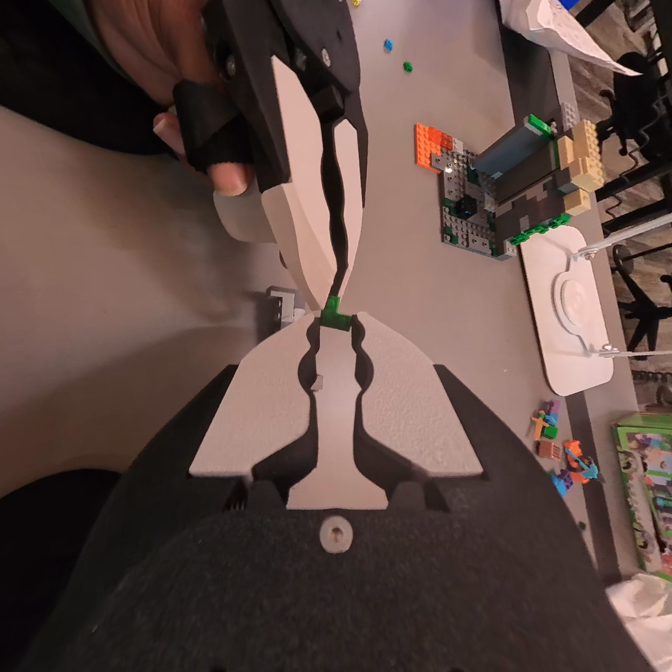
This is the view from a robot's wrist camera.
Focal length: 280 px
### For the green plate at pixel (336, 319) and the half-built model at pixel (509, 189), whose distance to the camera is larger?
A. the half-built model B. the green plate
A. the half-built model

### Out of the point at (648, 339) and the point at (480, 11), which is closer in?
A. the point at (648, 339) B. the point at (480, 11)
B. the point at (480, 11)

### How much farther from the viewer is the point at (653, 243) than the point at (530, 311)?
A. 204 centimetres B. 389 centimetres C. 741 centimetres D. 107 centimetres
A. 204 centimetres

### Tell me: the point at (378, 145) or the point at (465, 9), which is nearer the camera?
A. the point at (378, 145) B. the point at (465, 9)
A. the point at (378, 145)

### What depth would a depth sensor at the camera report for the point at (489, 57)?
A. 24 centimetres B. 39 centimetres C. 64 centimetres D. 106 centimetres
B. 39 centimetres

